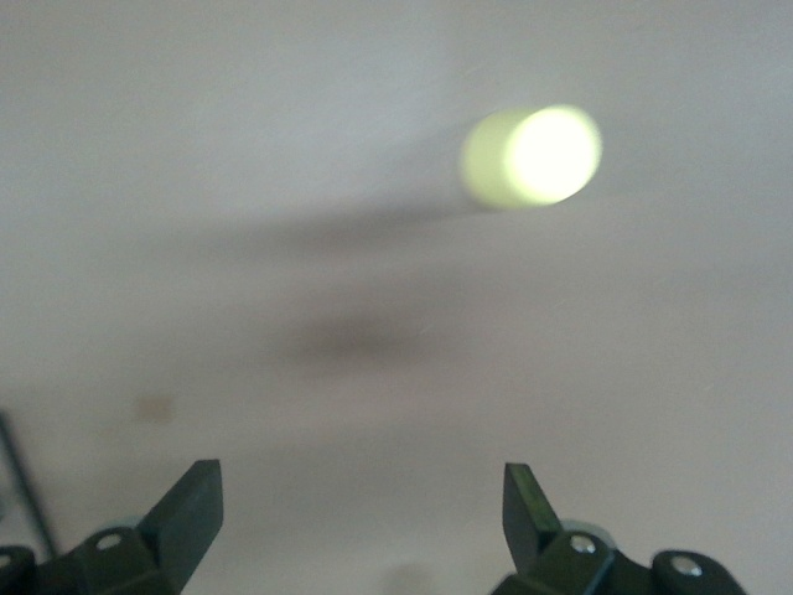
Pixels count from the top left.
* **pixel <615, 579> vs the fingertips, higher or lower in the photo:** Lower
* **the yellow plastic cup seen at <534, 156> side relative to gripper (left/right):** Right
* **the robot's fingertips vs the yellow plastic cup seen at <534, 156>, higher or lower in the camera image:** Lower
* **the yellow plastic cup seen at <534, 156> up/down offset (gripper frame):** Up 0.131 m
